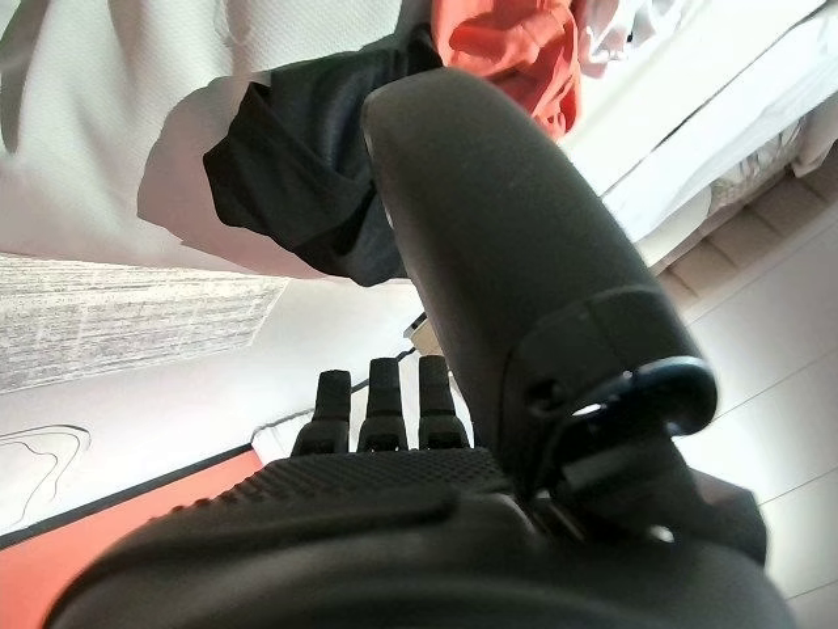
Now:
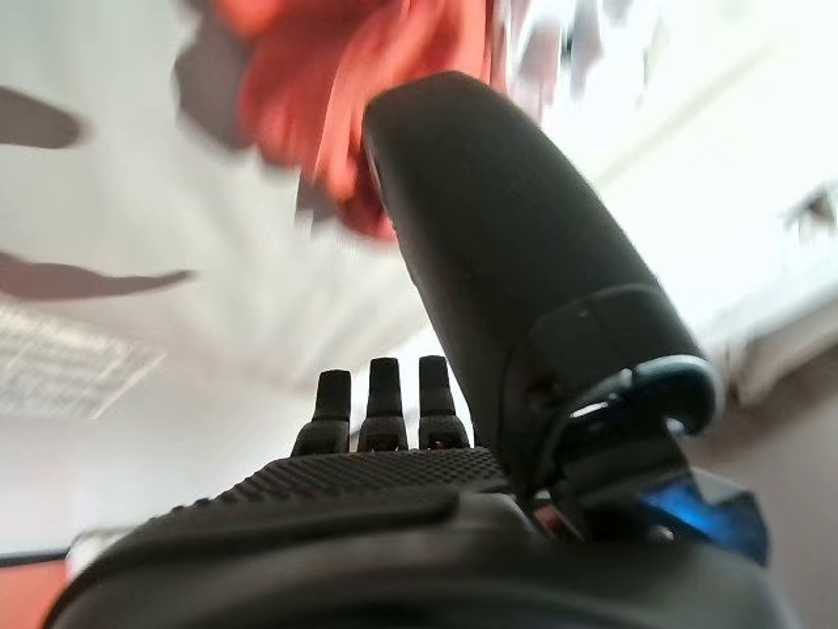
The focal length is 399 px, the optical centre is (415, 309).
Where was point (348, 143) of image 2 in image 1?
hidden
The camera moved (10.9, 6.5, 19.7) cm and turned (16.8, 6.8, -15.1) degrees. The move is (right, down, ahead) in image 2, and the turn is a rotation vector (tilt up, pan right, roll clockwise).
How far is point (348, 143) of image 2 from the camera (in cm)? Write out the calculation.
Same point in image 1: hidden, so can't triangulate
Depth ≈ 22.3 cm
